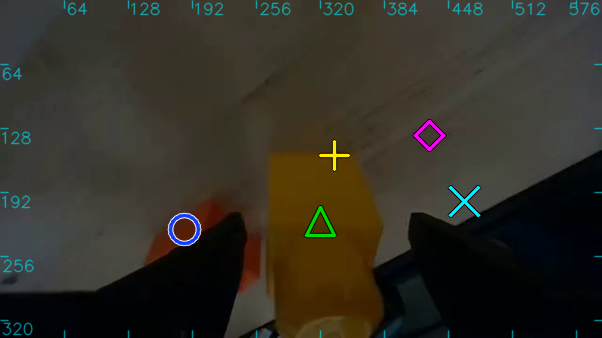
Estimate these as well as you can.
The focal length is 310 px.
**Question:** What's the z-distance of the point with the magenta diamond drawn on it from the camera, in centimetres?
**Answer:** About 11.1 cm

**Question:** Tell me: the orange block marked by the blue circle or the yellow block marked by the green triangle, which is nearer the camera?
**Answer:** The yellow block

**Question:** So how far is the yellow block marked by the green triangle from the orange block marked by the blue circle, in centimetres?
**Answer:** About 6.2 cm

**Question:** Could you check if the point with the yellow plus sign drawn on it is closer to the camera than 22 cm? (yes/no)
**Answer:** Yes

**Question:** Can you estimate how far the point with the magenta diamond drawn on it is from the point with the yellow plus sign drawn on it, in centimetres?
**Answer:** About 3.6 cm

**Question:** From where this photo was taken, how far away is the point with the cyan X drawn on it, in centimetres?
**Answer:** About 13.1 cm

